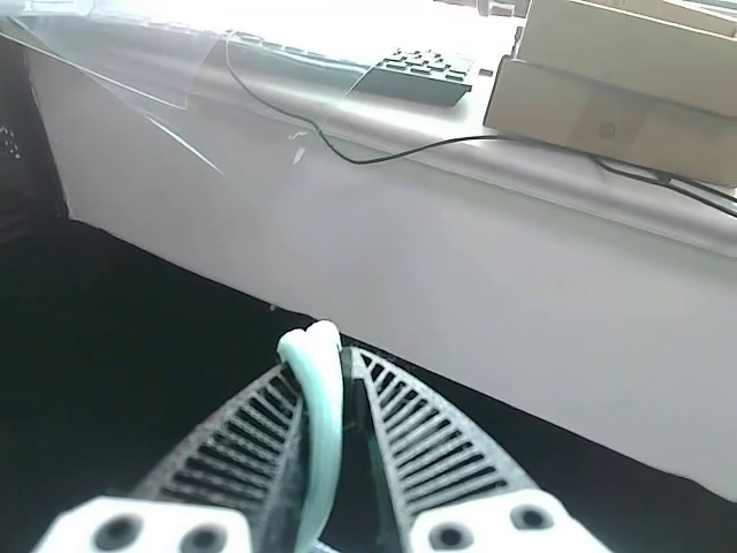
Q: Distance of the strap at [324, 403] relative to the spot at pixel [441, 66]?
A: My estimate is 41.6 cm.
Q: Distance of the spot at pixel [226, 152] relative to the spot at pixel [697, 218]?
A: My estimate is 41.4 cm.
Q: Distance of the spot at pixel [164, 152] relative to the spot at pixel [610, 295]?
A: My estimate is 48.2 cm.
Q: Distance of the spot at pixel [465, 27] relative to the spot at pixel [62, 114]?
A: My estimate is 50.5 cm.
